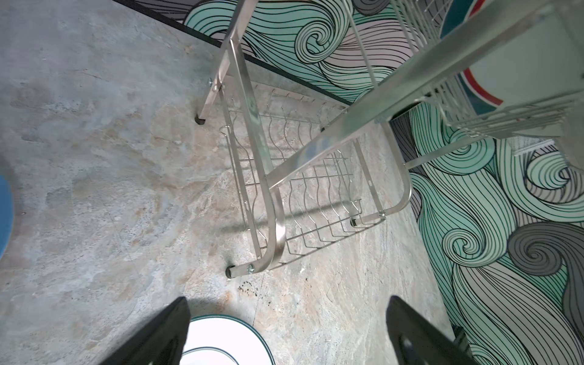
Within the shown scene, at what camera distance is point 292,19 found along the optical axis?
0.441 metres

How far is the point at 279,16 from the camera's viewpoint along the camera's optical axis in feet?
1.406

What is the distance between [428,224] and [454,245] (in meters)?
0.092

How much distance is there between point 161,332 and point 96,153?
26.2 centimetres

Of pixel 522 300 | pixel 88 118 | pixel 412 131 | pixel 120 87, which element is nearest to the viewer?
pixel 88 118

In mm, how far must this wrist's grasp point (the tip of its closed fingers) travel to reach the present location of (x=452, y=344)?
61

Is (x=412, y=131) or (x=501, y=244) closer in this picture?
(x=501, y=244)

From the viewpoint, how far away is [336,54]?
54.4cm

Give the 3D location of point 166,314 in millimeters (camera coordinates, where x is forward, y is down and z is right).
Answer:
(79, 46, -47)

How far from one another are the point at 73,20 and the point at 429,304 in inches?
35.81

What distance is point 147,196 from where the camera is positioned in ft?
0.847

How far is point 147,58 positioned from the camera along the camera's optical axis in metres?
0.314

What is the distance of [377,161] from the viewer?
66.4cm

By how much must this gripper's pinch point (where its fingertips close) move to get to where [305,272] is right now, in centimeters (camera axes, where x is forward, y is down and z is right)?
(26.9, 8.9, 3.1)

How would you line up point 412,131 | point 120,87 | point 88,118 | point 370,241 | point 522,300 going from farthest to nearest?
point 412,131
point 522,300
point 370,241
point 120,87
point 88,118

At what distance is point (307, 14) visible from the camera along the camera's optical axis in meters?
0.439

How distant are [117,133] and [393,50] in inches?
26.12

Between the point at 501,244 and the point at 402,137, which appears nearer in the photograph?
the point at 501,244

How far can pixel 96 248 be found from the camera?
21.6 centimetres

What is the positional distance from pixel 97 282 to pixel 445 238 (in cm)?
88.1

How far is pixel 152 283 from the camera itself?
234 mm

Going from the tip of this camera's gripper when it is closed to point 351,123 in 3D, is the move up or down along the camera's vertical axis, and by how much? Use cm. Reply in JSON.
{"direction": "up", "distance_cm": 8.7}

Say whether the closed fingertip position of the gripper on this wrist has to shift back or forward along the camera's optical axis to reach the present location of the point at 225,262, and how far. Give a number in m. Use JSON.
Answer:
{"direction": "forward", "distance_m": 0.195}

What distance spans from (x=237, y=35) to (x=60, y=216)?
0.821ft

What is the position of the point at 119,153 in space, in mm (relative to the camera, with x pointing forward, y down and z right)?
(254, -39, -209)

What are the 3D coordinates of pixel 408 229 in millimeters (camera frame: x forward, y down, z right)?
(646, 125, 381)

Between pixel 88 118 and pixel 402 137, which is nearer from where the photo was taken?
pixel 88 118
